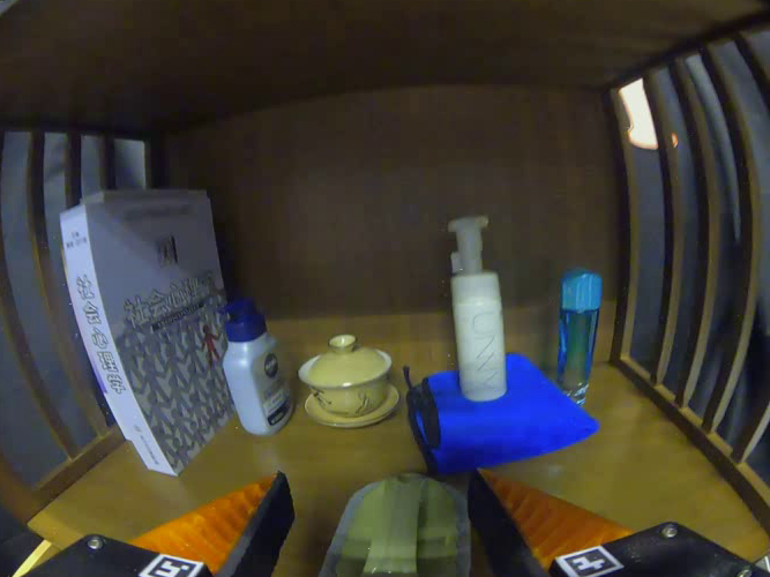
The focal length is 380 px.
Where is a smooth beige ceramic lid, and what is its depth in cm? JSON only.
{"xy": [350, 365], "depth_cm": 31.5}
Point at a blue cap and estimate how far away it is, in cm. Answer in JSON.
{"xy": [581, 280], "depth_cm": 27.4}
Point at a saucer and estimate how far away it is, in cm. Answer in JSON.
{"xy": [320, 413], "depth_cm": 32.3}
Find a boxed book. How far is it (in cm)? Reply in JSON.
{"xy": [146, 284], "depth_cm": 24.7}
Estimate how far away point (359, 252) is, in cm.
38.5
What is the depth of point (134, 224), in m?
0.231
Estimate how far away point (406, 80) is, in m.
0.299
